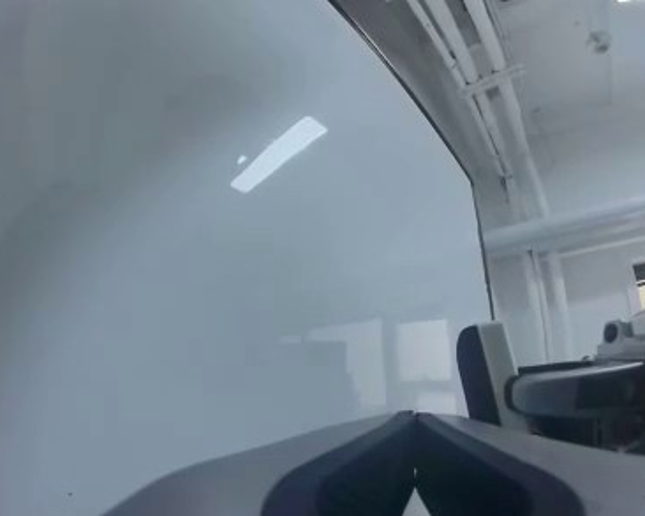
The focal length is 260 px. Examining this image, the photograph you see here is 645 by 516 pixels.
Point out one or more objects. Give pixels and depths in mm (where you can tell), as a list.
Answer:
- whiteboard [152, 238]
- eraser [483, 374]: 135 mm

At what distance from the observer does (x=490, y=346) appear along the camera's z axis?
13.7 cm

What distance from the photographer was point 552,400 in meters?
0.105

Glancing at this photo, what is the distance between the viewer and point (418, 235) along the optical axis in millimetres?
344

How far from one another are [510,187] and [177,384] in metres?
2.432

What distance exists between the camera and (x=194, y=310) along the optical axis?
147 mm

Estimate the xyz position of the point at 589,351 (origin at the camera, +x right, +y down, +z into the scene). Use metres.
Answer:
(1.939, 0.698, 1.239)

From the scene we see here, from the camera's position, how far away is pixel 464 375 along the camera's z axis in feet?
0.481

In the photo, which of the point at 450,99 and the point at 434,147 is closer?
the point at 434,147

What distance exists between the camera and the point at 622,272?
1181 mm

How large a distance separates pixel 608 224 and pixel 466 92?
4.204ft

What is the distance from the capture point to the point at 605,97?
51.78 inches

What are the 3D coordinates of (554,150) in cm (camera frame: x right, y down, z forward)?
(191.7, -102.8, 166.0)

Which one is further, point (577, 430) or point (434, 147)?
point (434, 147)

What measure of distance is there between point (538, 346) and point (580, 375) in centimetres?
198.7

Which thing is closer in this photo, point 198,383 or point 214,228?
point 198,383

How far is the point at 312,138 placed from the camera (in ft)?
0.803

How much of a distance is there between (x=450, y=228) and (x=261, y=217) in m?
0.371
